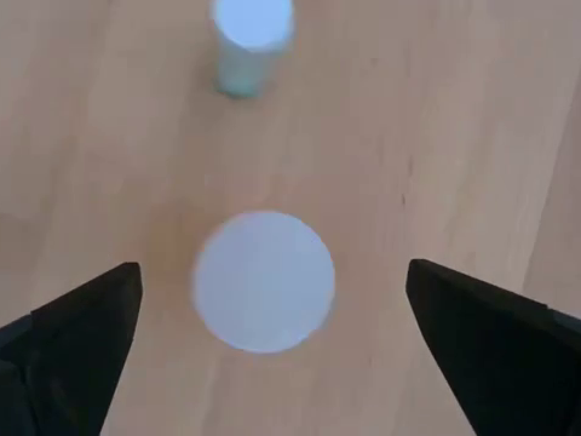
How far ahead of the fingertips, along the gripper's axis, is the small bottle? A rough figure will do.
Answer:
2 in.
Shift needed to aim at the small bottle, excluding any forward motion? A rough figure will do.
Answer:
Left 0 in / up 3 in.
